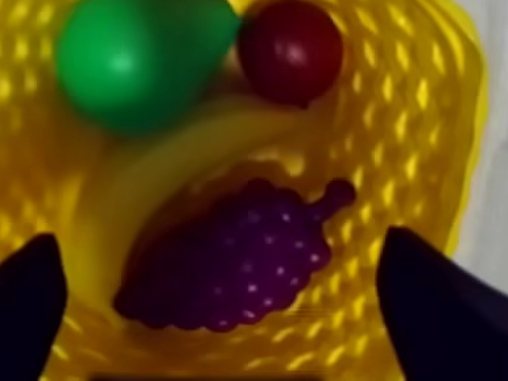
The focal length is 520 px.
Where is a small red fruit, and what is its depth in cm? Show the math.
Location: (289, 50)
Edges: (260, 6), (319, 95)
Apparent size = √((319 - 260)² + (95 - 6)²) = 107 px
True size ≈ 4.7 cm
Distance from the camera = focal length · true size / apparent size = 520 · 4.7 / 107 = 22.8 cm
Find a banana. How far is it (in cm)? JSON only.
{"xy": [141, 182], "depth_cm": 22.6}
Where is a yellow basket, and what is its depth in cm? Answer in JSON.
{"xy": [442, 96], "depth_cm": 18.8}
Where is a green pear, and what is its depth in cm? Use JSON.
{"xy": [135, 50], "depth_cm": 18.7}
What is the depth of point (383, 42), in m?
0.21
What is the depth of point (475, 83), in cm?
16.8
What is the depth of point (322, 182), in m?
0.25
